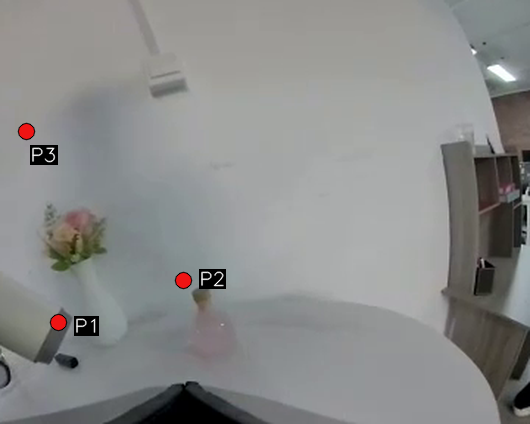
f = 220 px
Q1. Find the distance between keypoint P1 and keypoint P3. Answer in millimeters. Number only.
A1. 566

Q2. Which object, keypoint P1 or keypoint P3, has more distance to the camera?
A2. keypoint P3

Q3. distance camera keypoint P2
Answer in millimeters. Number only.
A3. 502

